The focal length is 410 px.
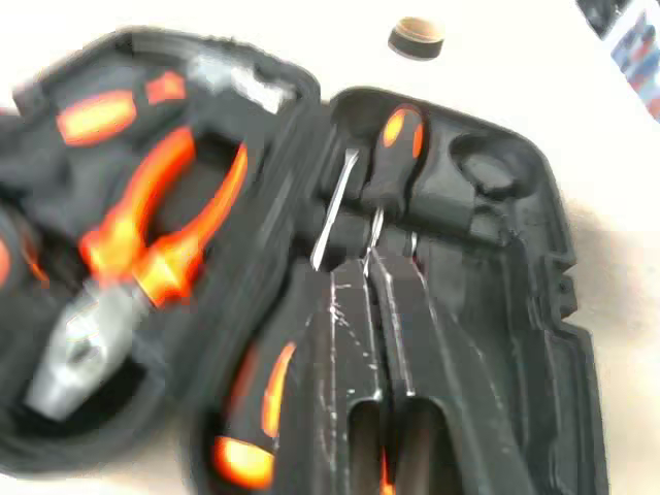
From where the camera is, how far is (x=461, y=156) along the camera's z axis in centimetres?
24.6

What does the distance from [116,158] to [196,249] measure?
0.062 meters

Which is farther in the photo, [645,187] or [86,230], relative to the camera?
[645,187]

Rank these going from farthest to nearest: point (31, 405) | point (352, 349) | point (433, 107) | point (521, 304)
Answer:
point (433, 107), point (521, 304), point (31, 405), point (352, 349)

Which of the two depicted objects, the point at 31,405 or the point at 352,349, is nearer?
the point at 352,349

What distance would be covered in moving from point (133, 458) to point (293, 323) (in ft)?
0.229

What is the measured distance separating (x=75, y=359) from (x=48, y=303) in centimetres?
2.4

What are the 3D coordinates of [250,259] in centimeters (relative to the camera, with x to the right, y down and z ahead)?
(-3.2, 0.4, 16.3)

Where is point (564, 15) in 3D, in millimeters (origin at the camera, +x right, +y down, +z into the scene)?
(289, -288, 496)

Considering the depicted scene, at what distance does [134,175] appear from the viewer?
18.0 centimetres

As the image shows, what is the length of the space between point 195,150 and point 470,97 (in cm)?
23.6

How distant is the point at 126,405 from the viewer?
12.9 cm

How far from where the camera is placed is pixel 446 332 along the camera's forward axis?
0.064 m

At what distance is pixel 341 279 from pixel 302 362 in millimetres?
18

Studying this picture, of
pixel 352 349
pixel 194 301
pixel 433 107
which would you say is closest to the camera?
pixel 352 349

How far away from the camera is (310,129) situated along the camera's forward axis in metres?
0.221

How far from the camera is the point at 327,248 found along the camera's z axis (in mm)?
185

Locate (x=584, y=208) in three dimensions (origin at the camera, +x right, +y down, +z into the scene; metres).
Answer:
(0.169, -0.026, 0.269)

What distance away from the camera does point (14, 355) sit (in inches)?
4.99

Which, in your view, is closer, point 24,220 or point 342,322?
point 342,322

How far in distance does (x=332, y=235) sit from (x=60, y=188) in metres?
0.119

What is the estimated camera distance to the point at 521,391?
16.8 cm

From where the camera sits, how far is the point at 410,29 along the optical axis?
366 mm
